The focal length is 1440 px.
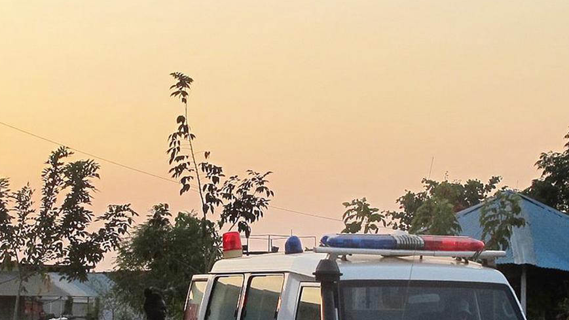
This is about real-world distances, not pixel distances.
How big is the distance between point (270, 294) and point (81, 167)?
1645 cm

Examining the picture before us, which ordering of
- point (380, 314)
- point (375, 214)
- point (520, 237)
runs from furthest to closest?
point (520, 237) → point (375, 214) → point (380, 314)

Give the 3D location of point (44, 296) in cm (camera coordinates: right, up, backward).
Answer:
(-1080, -613, -6453)

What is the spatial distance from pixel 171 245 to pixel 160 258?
1.14ft

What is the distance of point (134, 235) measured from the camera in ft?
135

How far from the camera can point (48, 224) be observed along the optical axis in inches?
1099

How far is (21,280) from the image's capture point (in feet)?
92.8

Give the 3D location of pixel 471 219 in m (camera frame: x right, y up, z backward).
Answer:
(4.35, -1.39, -34.06)

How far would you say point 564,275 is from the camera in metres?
33.8

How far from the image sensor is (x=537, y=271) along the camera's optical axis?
1318 inches

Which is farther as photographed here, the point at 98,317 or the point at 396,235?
the point at 98,317

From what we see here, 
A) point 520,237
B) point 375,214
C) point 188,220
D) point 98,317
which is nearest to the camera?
point 375,214

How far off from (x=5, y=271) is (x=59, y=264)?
3.95 ft

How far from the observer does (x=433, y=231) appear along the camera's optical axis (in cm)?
2025

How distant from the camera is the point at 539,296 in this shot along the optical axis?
34.5m

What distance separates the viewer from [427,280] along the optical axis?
426 inches

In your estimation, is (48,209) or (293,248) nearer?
(293,248)

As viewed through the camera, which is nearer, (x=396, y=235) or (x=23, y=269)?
(x=396, y=235)

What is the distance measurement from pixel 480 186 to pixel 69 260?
24.4m

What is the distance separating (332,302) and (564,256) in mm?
22860

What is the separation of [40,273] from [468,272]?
60.9 feet

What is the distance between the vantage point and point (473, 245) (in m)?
11.5

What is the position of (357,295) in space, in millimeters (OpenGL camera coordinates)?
(530, -994, -10658)
